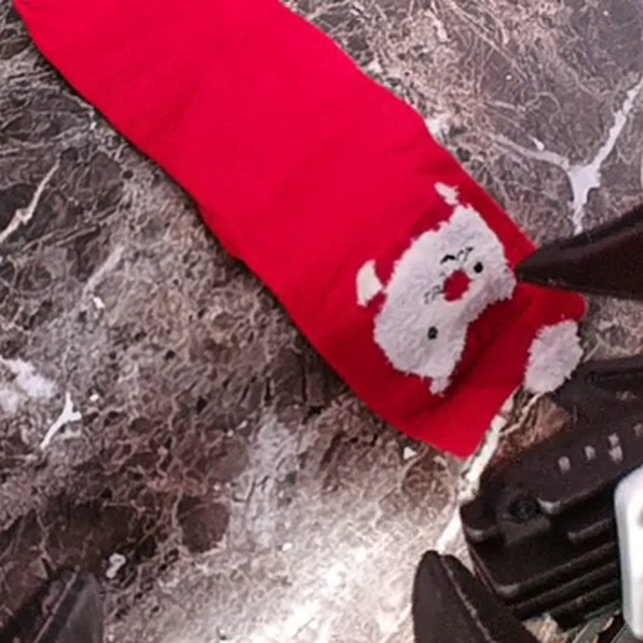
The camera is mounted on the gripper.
Would the fingers be to the left of the bundled bright red fabric sock in this picture?
[A] Yes
[B] No
Answer: A
To avoid the bundled bright red fabric sock, does the gripper need to move down or up in the image?
[A] up
[B] down
Answer: B
